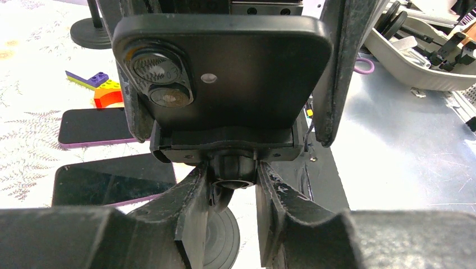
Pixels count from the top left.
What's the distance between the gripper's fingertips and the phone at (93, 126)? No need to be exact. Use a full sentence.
The gap from the gripper tips to the phone at (93, 126) is around 31 centimeters.
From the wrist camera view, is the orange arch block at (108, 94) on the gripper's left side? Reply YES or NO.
YES.
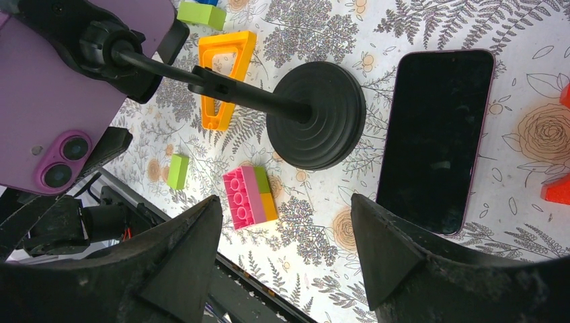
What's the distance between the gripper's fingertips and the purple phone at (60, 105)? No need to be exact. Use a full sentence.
The gap from the gripper tips to the purple phone at (60, 105) is around 13 centimeters.
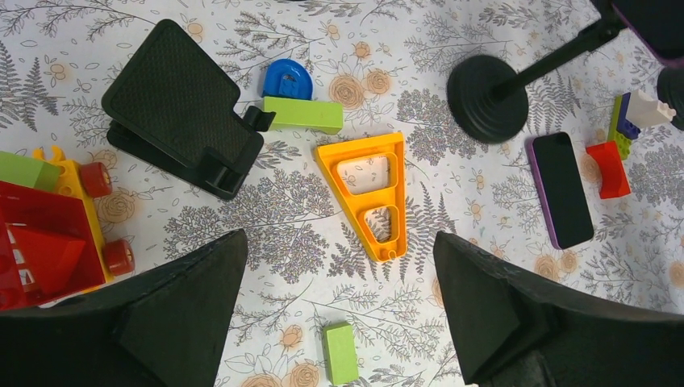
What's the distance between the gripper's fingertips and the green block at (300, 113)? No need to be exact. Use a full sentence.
The gap from the gripper tips to the green block at (300, 113) is around 20 centimeters.
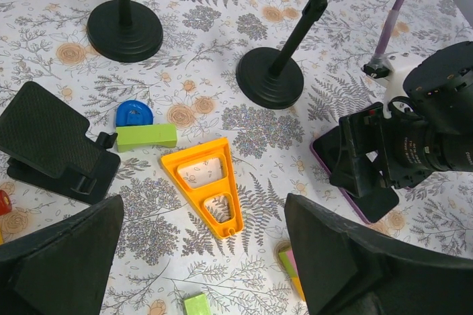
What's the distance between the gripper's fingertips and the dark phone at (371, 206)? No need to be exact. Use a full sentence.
The gap from the gripper tips to the dark phone at (371, 206) is around 36 centimeters.
